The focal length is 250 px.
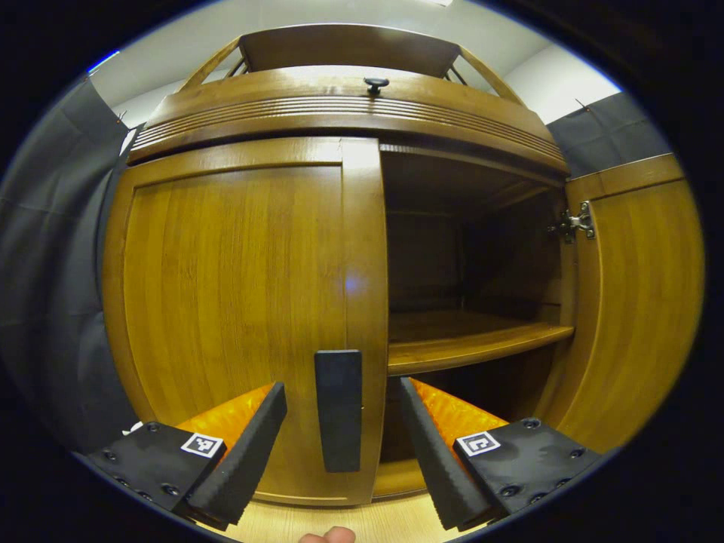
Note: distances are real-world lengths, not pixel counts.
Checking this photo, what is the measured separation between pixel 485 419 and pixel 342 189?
204 millimetres

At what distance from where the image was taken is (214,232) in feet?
0.563

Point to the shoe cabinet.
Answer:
[252, 302]

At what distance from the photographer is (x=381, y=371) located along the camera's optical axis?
0.192 metres

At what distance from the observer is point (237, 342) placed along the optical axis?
174 millimetres

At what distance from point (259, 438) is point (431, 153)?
0.286 metres

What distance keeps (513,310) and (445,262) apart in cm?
24.5

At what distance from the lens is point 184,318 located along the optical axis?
165 millimetres

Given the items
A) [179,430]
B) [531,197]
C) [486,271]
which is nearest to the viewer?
[179,430]

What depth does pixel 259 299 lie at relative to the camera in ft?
0.585

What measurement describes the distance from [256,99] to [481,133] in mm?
251

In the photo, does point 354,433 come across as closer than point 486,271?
Yes

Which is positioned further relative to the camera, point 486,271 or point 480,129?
point 486,271

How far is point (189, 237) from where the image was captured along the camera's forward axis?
0.167 m

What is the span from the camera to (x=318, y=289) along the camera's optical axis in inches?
7.34

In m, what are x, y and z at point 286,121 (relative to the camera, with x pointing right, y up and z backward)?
(-0.066, 0.161, -0.177)

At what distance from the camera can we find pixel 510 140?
8.43 inches

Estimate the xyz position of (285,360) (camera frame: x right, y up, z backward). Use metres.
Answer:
(-0.062, -0.084, -0.180)
